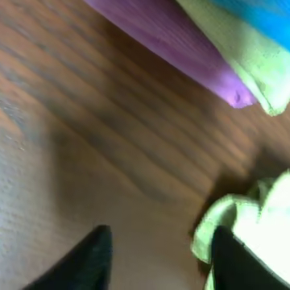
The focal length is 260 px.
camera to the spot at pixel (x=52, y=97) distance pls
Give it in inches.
That's 5.8in.
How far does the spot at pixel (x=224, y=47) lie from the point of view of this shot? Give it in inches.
I'd say 4.9in.
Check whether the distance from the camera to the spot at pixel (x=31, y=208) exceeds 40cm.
no
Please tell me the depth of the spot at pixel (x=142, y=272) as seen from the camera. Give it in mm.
The depth is 177mm.
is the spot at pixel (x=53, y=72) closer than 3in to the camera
no
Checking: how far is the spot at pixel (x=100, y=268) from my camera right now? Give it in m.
Roughly 0.081m from the viewpoint.
